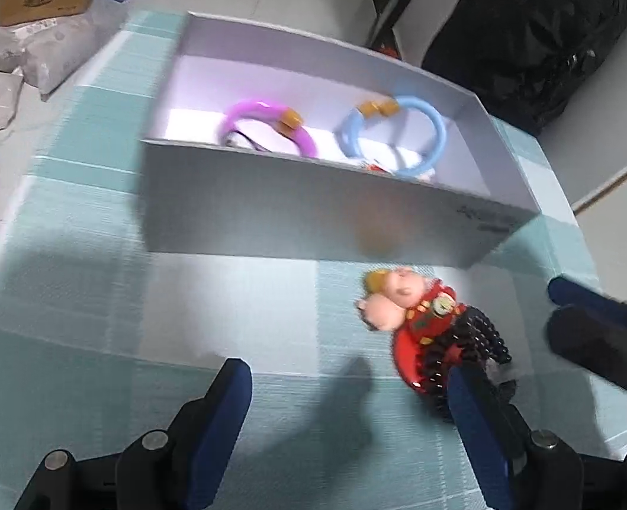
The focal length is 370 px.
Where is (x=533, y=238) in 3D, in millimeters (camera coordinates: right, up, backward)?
(177, 16, -257)

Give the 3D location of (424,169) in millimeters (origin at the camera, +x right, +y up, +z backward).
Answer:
(65, 51, -205)

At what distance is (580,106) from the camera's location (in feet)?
1.399

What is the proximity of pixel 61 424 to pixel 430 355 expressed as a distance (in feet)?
0.514

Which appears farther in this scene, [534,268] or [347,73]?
[534,268]

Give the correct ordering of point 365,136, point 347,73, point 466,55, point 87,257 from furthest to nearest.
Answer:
point 466,55
point 365,136
point 347,73
point 87,257

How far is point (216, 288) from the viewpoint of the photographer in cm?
14.8

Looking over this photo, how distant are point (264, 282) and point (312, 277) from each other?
2.3 cm

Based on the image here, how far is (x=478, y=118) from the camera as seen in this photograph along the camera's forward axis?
0.201 meters

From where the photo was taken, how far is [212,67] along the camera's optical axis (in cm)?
16.8

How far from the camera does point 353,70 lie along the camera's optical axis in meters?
0.184

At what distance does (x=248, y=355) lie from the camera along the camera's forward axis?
139 millimetres

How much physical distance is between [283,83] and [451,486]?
0.223 metres

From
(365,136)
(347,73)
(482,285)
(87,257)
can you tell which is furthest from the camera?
(365,136)

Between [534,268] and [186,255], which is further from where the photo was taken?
[534,268]

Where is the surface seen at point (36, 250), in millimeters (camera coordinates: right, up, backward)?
(-119, 4, -123)

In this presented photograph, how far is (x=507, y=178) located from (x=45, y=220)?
23.5 centimetres

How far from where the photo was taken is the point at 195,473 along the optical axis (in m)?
0.066

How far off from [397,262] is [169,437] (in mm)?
145

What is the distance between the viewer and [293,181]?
0.397 ft

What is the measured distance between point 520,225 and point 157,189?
16.9cm

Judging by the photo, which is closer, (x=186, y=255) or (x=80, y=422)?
(x=80, y=422)

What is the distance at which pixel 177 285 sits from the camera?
0.142 m
